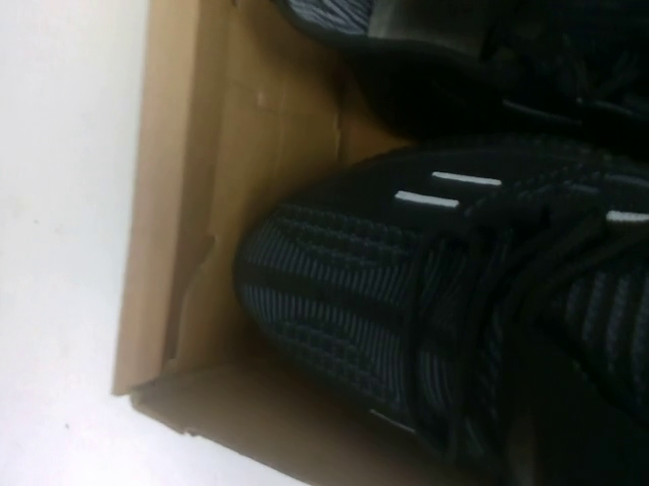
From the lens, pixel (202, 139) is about 9in away.
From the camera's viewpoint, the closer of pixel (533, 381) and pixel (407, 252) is pixel (533, 381).
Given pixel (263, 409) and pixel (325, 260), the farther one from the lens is pixel (263, 409).
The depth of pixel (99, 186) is 17in.
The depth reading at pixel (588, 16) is 7in.
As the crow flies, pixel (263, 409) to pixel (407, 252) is 4in.
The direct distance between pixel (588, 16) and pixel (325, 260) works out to 4in.
